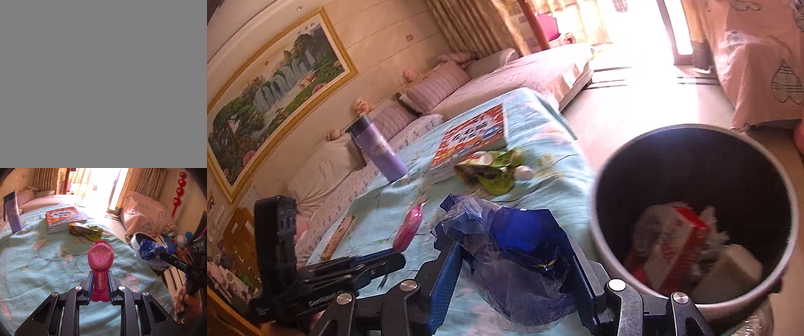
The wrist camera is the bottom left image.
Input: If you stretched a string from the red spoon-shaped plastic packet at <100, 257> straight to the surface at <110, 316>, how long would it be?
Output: 119 mm.
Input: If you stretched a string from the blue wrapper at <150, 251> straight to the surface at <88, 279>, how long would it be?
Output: 126 mm.
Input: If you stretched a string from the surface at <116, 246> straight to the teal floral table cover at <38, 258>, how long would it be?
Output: 242 mm.
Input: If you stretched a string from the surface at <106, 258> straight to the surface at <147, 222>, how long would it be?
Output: 1275 mm.
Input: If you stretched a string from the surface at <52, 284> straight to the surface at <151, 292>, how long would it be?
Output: 249 mm.
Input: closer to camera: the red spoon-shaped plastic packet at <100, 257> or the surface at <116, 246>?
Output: The red spoon-shaped plastic packet at <100, 257>.
